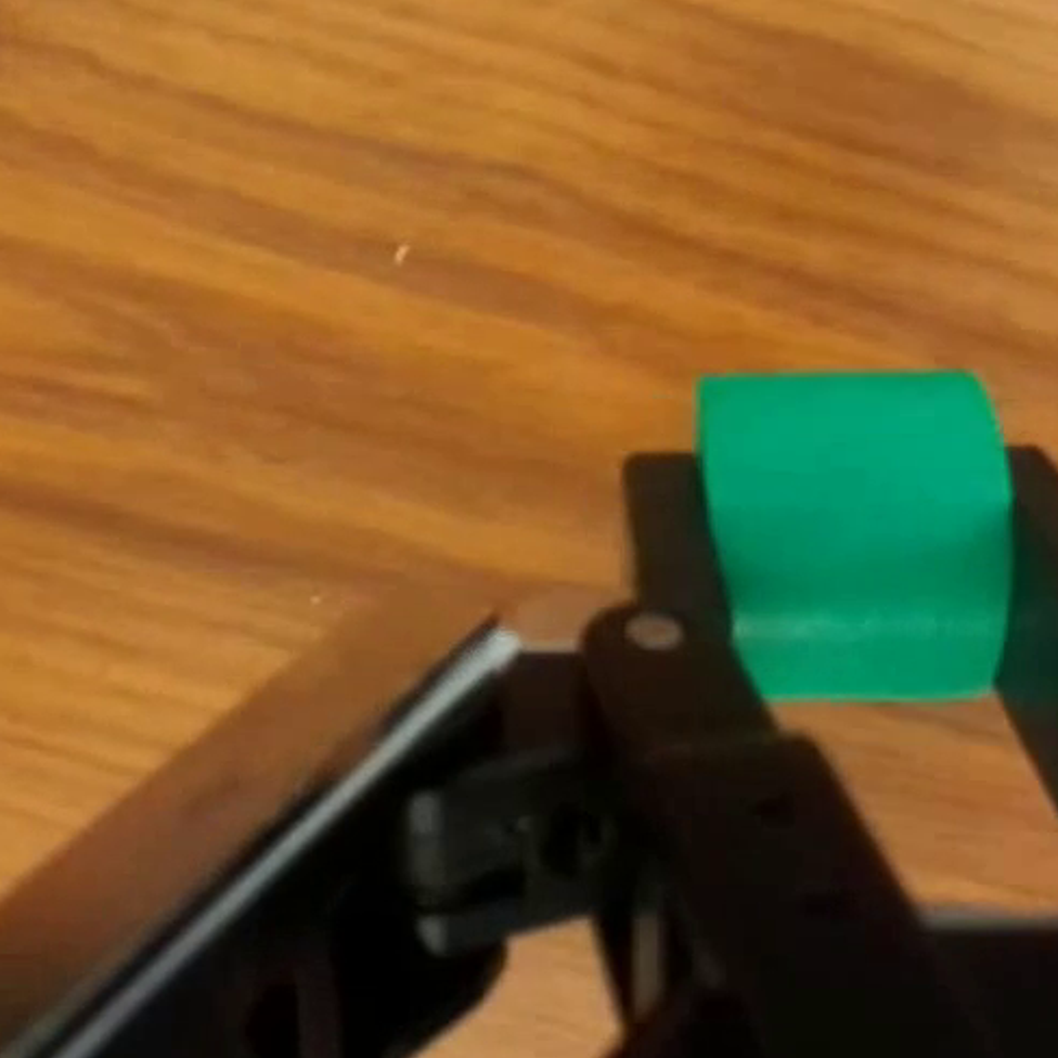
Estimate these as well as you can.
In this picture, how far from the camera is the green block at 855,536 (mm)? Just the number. 154
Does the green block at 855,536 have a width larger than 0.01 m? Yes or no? Yes.
